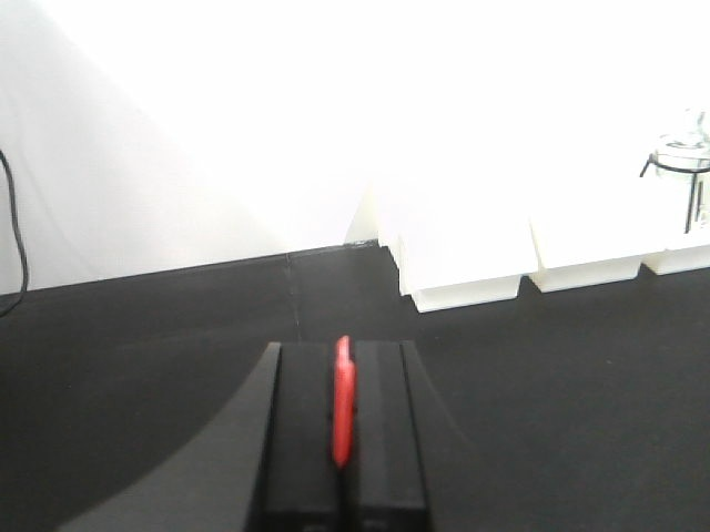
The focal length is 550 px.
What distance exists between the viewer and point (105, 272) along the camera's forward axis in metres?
0.82

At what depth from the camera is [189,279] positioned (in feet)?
2.65

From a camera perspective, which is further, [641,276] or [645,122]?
[645,122]

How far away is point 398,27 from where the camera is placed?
73.0 centimetres

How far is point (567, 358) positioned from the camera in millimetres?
598

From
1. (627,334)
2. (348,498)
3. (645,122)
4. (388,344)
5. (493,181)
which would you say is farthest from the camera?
(645,122)

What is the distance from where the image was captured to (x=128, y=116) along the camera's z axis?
726mm

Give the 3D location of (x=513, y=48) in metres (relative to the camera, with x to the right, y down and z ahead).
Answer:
(0.238, -0.269, 0.768)

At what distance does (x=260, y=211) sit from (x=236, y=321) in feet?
0.61

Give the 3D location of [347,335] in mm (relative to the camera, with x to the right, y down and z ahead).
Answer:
(7, 114, 662)

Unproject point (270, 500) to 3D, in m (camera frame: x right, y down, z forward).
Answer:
(-0.010, 0.036, 0.077)

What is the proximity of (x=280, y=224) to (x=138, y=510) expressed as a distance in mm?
774

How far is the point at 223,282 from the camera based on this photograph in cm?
79.3

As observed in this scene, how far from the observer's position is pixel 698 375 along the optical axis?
1.840 ft

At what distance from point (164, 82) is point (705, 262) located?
2.427 feet

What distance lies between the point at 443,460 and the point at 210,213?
75.9cm

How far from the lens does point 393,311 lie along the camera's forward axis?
2.286 feet

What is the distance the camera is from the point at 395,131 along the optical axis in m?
0.80

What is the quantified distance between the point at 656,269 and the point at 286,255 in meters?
0.51

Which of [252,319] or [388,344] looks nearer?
[388,344]

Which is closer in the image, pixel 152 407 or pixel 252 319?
pixel 152 407

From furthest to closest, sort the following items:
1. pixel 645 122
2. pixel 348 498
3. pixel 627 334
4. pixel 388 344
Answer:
pixel 645 122
pixel 627 334
pixel 388 344
pixel 348 498

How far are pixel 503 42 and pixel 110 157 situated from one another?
56.1 centimetres
